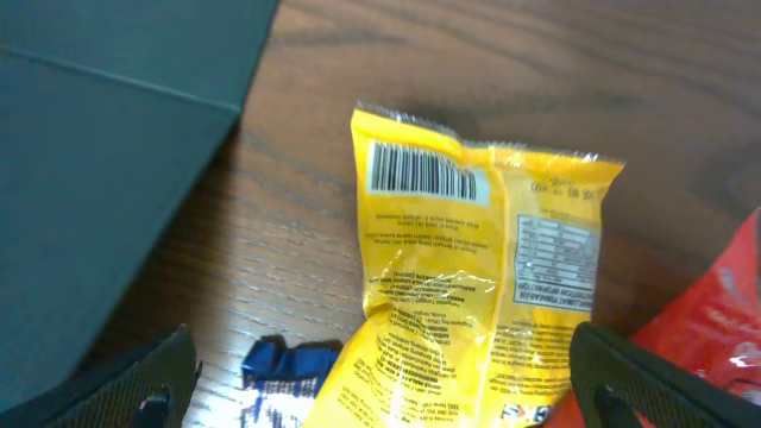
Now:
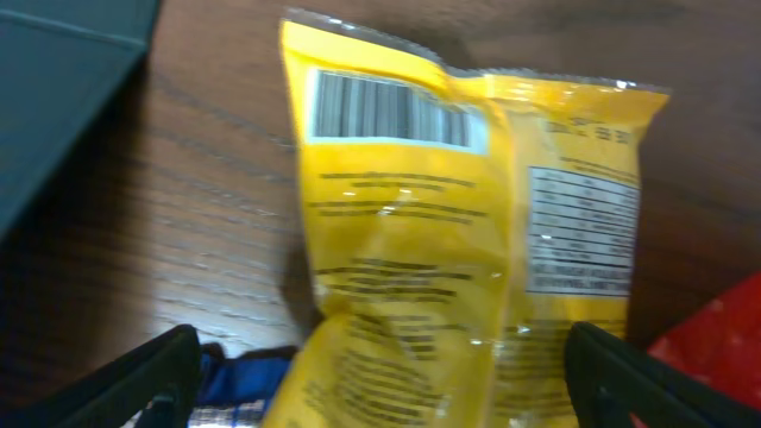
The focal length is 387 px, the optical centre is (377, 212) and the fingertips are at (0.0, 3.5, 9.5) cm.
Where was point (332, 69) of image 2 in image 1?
[383, 142]
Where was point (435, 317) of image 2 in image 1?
[450, 315]
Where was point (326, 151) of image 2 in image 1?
[380, 199]
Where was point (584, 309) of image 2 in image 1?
[557, 317]
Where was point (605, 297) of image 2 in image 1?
[572, 310]
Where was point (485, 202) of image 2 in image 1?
[486, 238]
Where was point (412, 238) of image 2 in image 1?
[436, 260]
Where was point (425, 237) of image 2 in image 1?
[444, 260]
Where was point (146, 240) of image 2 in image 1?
[230, 254]
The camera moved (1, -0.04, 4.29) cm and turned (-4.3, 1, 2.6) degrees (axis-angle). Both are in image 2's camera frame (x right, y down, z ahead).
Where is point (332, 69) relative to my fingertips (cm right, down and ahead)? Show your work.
Same point in image 1: (383, 142)
Lens distortion: small
Without the rotation = (383, 142) rotated by (4.3, -1, -2.6) degrees = (372, 111)
Shift in y = 111 - 69 = 42 px
Pixels from centre = 111 - 212 = -101 px
Depth = (focal length * move down - pixels from centre * move ahead) / shift = (387 * (-0.04) - (-101) * 4.29) / 42 = (-15.48 - (-433.29)) / 42 = 417.81 / 42 = 9.9 cm
Right of the camera = (x - centre x) * depth / focal length = (332 - 377) * 9.9 / 387 = -1.2 cm
Down from the camera = (y - centre y) * depth / focal length = (69 - 212) * 9.9 / 387 = -3.7 cm
From the fingertips = (right, down, depth) - fingertips = (-1.2, -3.7, 9.9) - (0.0, 3.5, 9.5) = (-1.2, -7.2, 0.4) cm
Between the fingers? no
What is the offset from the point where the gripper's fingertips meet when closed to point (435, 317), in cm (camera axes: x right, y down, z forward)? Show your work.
Same point in image 1: (450, 315)
Lens distortion: small
Without the rotation = (450, 315) rotated by (4.3, -1, -2.6) degrees = (446, 281)
Shift in y = 281 - 317 = -36 px
Pixels from centre = 281 - 212 = 69 px
Depth = (focal length * move down - pixels from centre * move ahead) / shift = (387 * (-0.04) - 69 * 4.29) / (-36) = (-15.48 - 296.01) / (-36) = -311.49 / (-36) = 8.7 cm
Right of the camera = (x - centre x) * depth / focal length = (435 - 377) * 8.7 / 387 = 1.3 cm
Down from the camera = (y - centre y) * depth / focal length = (317 - 212) * 8.7 / 387 = 2.4 cm
From the fingertips = (right, down, depth) - fingertips = (1.3, 2.4, 8.7) - (0.0, 3.5, 9.5) = (1.3, -1.1, -0.8) cm
Between the fingers? maybe
